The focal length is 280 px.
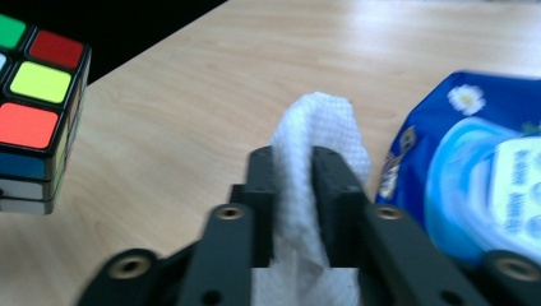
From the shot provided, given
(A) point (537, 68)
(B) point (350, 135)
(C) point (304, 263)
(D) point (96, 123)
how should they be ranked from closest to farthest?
(C) point (304, 263), (B) point (350, 135), (A) point (537, 68), (D) point (96, 123)

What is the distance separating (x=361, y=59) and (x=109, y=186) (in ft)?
0.973

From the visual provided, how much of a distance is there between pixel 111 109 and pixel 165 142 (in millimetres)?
129

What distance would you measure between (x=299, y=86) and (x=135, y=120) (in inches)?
7.71

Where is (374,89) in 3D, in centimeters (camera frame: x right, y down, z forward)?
(10.4, -6.3, 27.5)

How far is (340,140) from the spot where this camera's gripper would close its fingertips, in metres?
0.040

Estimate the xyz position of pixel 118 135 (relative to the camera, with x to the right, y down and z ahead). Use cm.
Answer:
(-17.3, -1.9, 31.4)

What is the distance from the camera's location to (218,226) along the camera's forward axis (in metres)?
0.065

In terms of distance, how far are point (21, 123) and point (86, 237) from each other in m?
0.166

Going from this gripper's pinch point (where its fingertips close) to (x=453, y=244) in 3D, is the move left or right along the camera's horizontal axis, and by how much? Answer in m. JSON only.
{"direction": "right", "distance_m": 0.078}

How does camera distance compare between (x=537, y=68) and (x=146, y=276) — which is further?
(x=537, y=68)

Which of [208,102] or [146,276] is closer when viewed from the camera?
[146,276]

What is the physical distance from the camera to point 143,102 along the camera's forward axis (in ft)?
1.162

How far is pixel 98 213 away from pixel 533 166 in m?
0.300

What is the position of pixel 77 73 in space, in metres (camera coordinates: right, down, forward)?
(-0.077, -0.032, 0.110)

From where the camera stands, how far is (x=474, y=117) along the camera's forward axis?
183mm

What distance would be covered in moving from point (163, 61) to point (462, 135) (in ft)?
1.315

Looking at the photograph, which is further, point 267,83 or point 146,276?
point 267,83

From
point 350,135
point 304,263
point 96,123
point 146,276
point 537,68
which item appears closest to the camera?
point 146,276

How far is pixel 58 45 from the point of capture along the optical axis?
10.8 centimetres

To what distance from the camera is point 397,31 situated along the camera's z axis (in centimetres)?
34.2

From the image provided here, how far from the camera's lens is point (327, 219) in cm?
7.7

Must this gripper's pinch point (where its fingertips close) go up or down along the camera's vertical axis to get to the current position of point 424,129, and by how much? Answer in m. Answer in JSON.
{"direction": "up", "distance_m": 0.022}

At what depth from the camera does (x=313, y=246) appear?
0.275ft

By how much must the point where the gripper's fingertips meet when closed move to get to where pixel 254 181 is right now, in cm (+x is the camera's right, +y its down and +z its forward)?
(-1.3, 0.2, -3.3)

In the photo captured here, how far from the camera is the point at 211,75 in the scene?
0.363 meters

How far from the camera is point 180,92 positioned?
1.150ft
